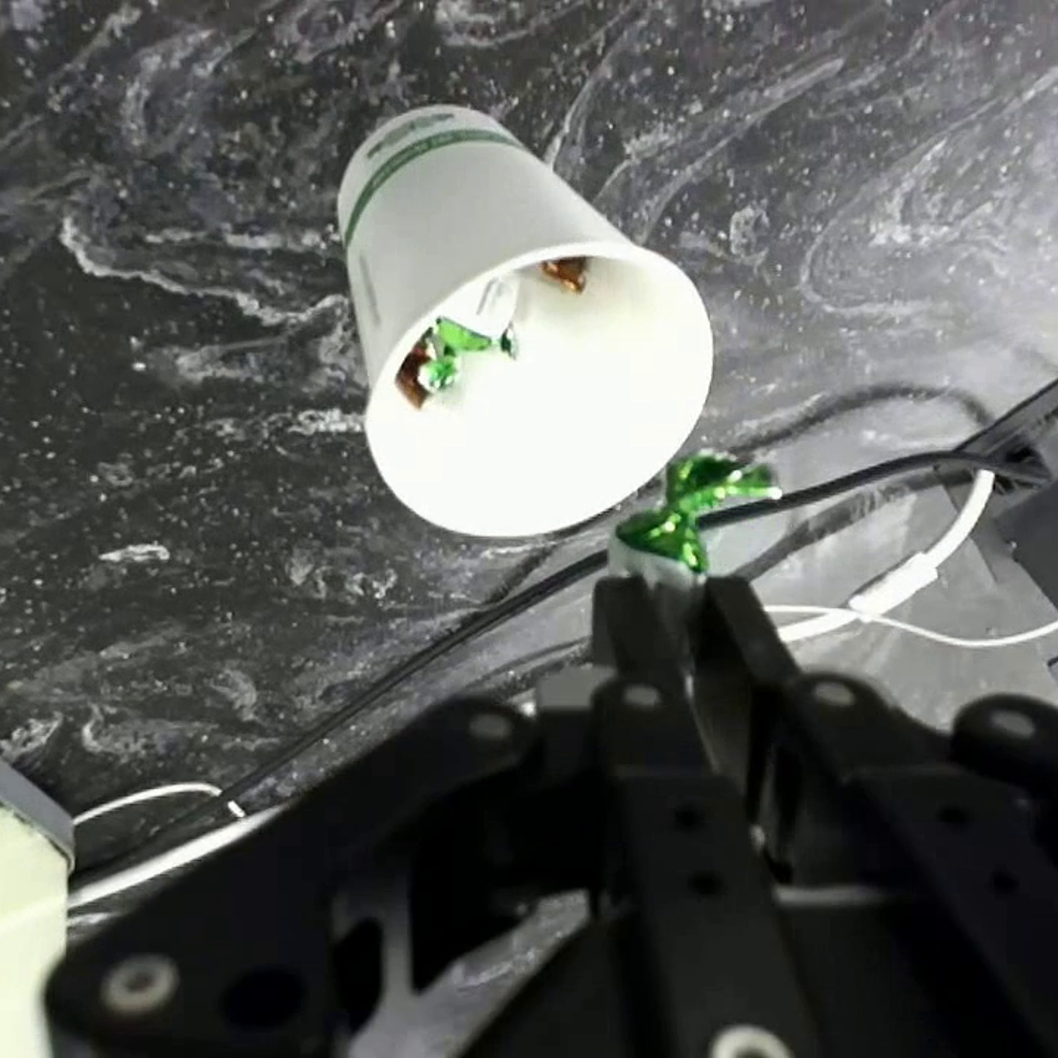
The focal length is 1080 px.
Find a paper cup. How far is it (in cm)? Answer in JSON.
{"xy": [528, 445], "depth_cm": 29.5}
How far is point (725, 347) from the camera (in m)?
0.426
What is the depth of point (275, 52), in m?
0.298
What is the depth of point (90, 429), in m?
0.361
